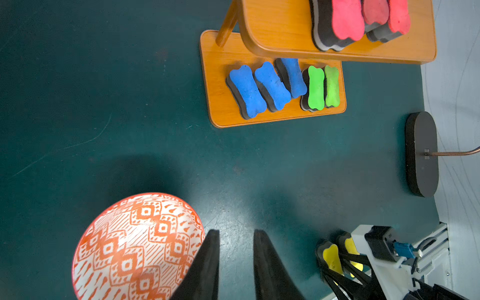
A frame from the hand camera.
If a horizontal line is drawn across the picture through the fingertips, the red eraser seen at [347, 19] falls above it.
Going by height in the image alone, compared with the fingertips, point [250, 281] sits lower.
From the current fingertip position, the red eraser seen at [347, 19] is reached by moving 0.086 m to the right, 0.111 m up and 0.096 m forward.
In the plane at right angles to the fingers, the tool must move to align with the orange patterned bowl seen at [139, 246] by 0.117 m to the left and 0.103 m down.
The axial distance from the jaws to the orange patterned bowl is 0.065 m.
